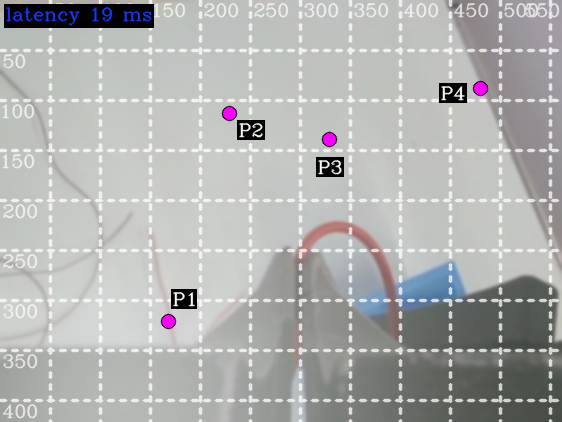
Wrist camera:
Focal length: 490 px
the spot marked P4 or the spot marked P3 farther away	The spot marked P4.
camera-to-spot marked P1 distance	48.7 centimetres.
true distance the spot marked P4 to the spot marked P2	41.1 centimetres.
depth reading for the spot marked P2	57.0 centimetres.
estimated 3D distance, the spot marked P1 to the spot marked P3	29.0 centimetres.
